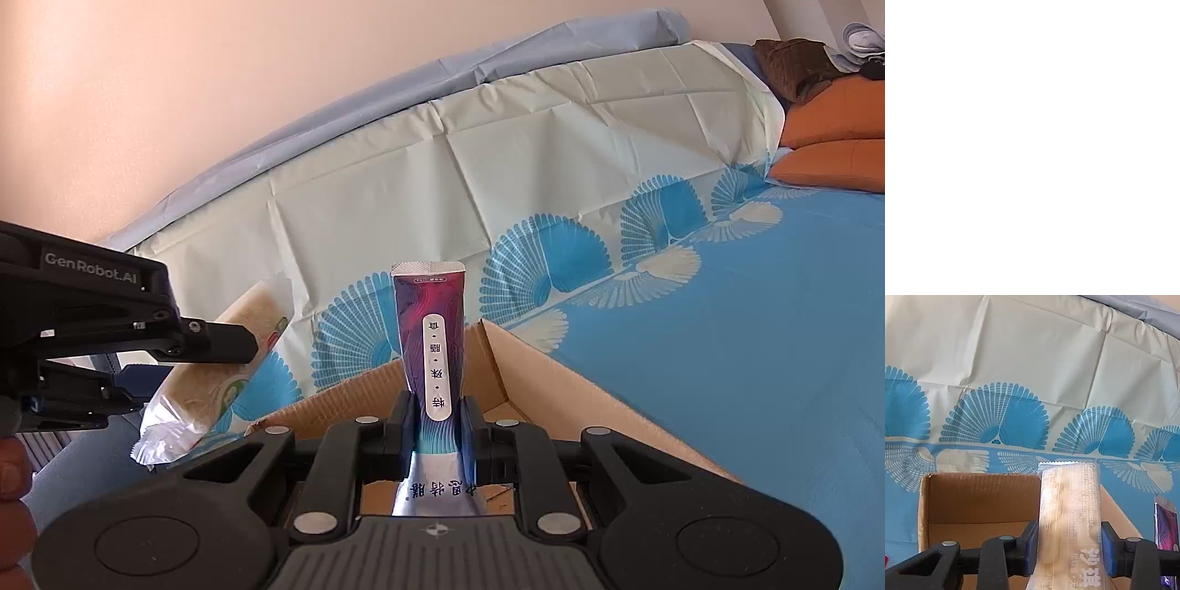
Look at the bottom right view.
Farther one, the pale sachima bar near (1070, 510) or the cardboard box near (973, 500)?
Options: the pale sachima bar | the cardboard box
the cardboard box

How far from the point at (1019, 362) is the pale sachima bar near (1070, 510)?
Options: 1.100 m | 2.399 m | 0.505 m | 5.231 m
0.505 m

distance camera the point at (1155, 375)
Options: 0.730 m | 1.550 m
0.730 m

